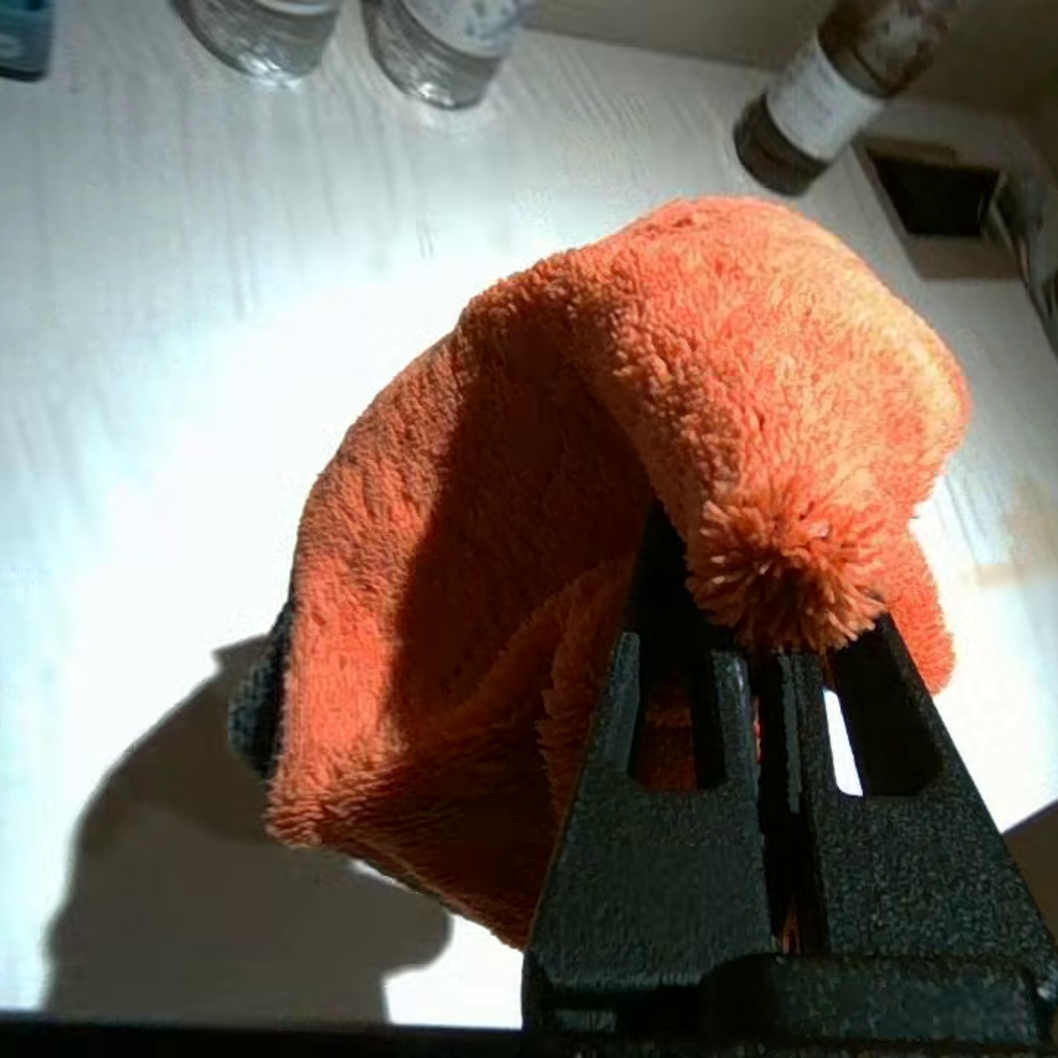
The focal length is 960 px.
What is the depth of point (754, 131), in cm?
60.5
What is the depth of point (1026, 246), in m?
0.752
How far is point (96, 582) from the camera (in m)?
0.333
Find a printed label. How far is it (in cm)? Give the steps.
Pixel: (823, 108)
Endpoints: (783, 71), (853, 136)
Span in pixels = √((853 − 783)² + (136 − 71)²) = 96 px
True span ≈ 5.7 cm
Distance from the camera = focal length × true span ÷ span in pixels = 960 × 5.7 ÷ 96 = 57.0 cm
